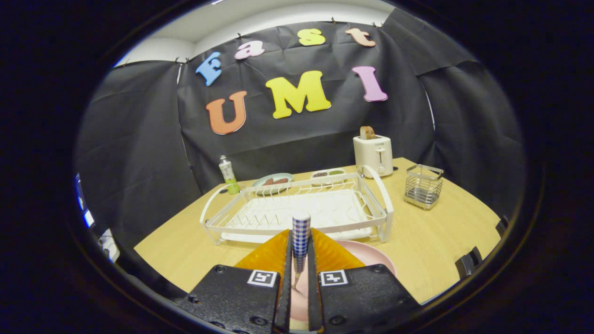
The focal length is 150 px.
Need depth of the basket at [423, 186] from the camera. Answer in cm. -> 36.4 cm
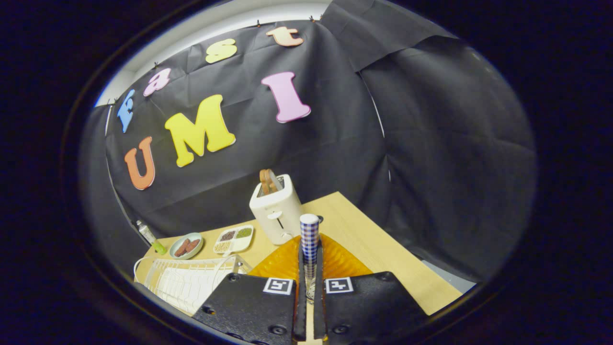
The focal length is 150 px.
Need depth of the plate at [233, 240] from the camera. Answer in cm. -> 45.7 cm
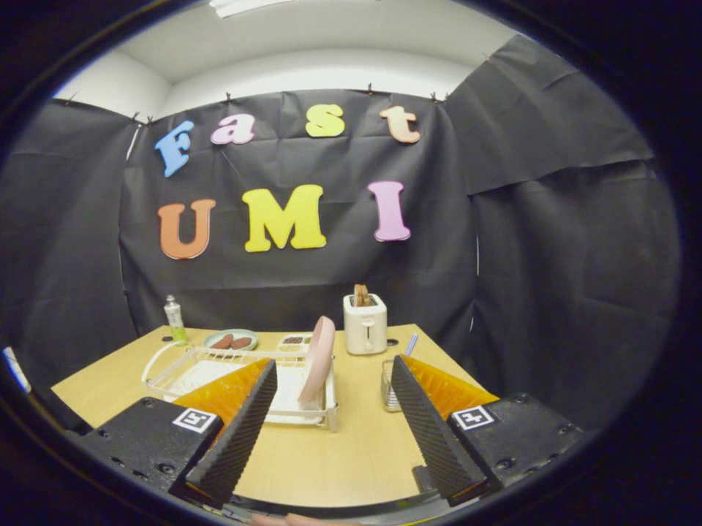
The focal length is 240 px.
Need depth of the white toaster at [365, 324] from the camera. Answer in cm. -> 66.0 cm
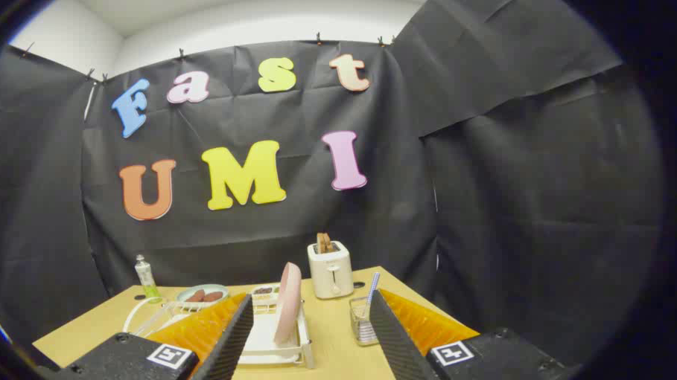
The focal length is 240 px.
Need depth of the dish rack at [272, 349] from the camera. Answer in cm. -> 32.5 cm
